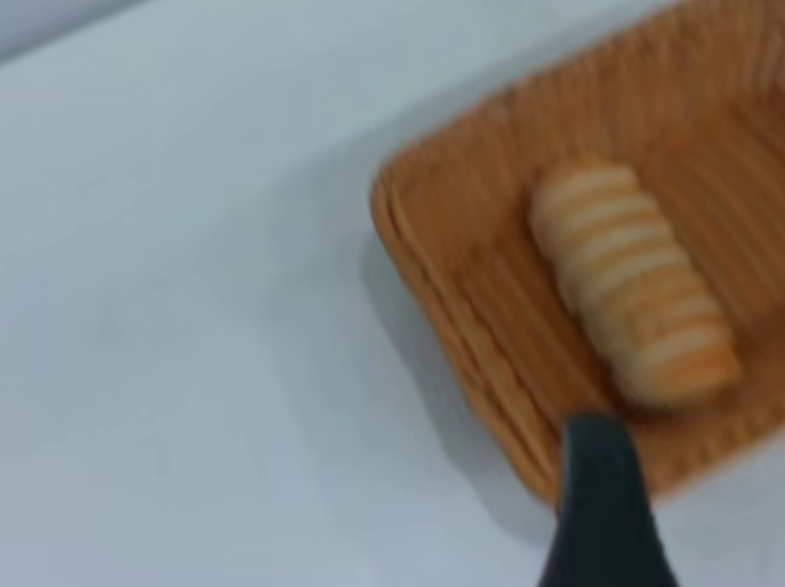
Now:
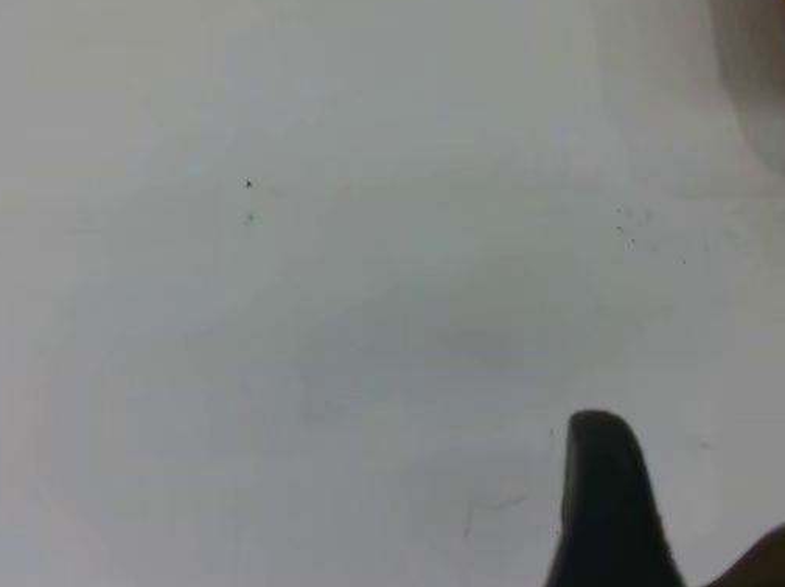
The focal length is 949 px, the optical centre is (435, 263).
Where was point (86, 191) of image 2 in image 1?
out of view
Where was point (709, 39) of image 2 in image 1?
[421, 422]
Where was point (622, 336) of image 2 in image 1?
out of view
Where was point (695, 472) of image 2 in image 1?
out of view
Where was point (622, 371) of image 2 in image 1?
out of view
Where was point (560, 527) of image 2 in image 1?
on the gripper
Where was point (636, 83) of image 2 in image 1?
[366, 507]
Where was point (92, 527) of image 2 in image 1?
out of view
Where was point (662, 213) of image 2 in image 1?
out of view
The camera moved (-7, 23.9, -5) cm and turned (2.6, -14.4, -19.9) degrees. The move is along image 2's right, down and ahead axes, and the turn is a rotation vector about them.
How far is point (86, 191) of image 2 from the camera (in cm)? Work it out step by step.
Same point in image 1: out of view, so can't triangulate
Depth by eye ≈ 49.3 cm
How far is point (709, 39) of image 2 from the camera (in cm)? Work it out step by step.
Same point in image 1: (421, 422)
Lens distortion: small
Without the rotation = (421, 422) rotated by (-2.6, 14.4, 19.9) degrees = (596, 497)
Disparity in y = 497 − 39 = 458 px
Pixels from centre = 497 − 263 = 234 px
Depth = (focal length × move down − pixels from centre × move ahead) / disparity = (949 × 23.9 − 234 × (-5)) / 458 = (22681.1 − (-1170)) / 458 = 23851.1 / 458 = 52.1 cm
